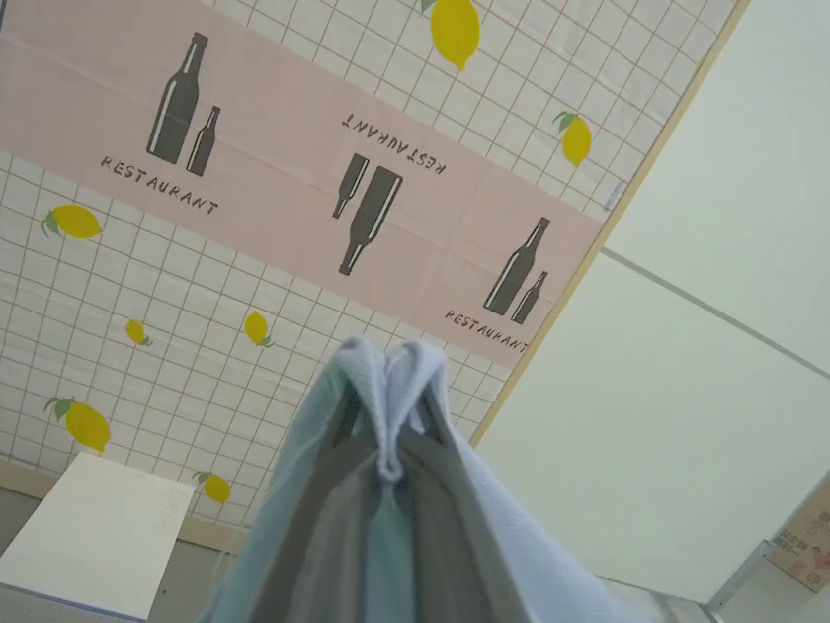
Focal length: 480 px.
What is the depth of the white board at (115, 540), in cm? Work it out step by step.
True size ≈ 22.1 cm
Edge pixels: (31, 514), (169, 558)
Size in the image = sqrt((169 - 31)^2 + (558 - 514)^2) = 145 px
Distance from the camera = focal length * true size / size in the image = 480 * 22.1 / 145 = 73.2 cm
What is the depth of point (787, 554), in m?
2.369
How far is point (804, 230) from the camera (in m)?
1.090
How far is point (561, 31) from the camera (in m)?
0.709
